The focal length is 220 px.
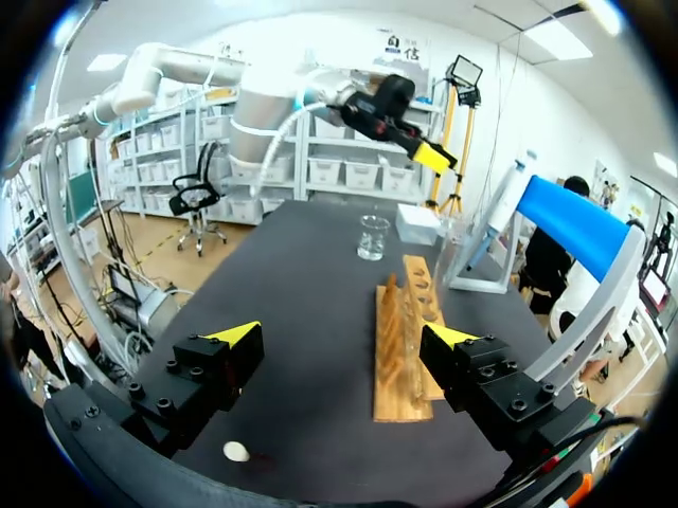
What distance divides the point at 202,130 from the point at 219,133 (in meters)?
0.329

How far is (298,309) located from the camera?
345 mm

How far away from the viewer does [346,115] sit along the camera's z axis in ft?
1.018

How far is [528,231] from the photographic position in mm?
2164

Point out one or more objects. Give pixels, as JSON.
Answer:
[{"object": "clear glass beaker", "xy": [372, 235]}]

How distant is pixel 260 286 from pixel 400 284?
10.54 inches

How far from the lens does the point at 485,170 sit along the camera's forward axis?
206.2cm

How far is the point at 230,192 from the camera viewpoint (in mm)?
2243

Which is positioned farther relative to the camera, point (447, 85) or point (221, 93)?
point (221, 93)

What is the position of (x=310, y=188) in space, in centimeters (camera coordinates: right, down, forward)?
(-28.8, -52.4, 195.0)

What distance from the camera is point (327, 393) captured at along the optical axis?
0.224 meters

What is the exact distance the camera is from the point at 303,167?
185.0cm

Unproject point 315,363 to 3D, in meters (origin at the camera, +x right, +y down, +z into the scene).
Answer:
(-0.036, 0.151, 0.262)

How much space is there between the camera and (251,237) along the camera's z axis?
539mm

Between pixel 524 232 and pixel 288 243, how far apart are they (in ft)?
9.761

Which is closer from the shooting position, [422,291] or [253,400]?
[253,400]

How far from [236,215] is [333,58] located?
6.402ft
